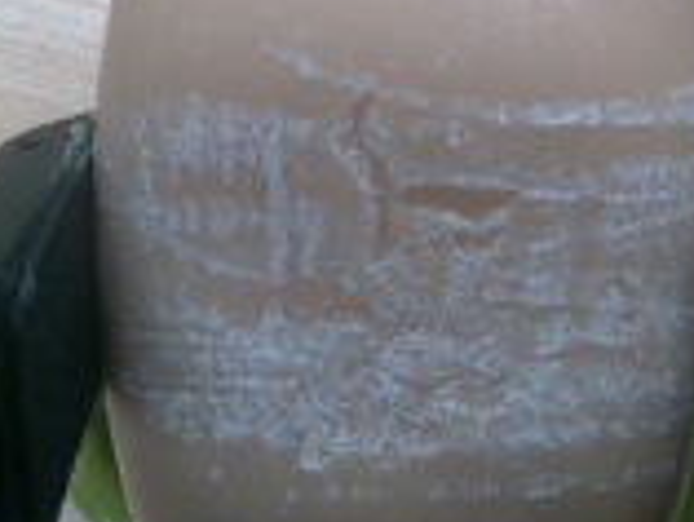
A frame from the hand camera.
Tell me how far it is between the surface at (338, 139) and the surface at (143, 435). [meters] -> Approximately 0.033m.
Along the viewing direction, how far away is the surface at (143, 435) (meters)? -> Maybe 0.086m.
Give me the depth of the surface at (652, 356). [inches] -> Depth: 3.2in.
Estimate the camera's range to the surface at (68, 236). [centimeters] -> Approximately 7.9cm.
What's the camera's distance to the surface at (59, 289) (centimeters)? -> 7.6cm.
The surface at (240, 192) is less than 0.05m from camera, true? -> no
